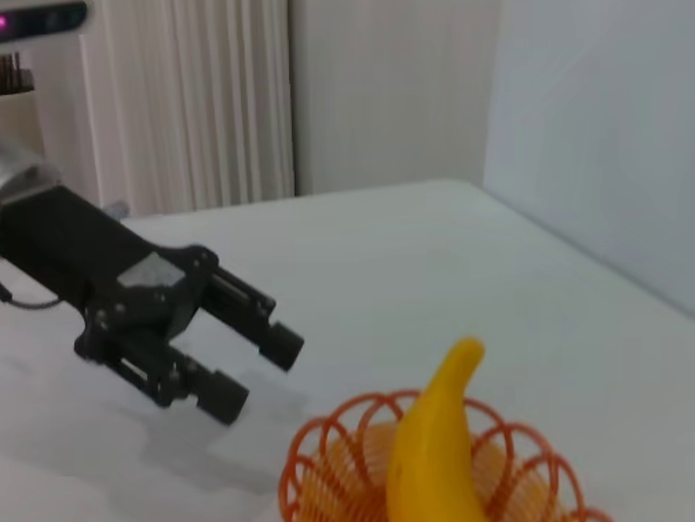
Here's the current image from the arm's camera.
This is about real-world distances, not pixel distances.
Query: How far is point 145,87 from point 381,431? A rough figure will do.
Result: 1354 mm
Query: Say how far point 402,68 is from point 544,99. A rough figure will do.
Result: 662 mm
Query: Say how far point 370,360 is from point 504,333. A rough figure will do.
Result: 95 mm
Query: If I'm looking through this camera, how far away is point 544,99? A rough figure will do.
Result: 698 mm
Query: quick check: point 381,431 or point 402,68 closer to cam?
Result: point 381,431
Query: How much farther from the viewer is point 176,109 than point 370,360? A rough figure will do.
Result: 1152 mm
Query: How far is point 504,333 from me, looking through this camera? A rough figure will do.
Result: 547 mm
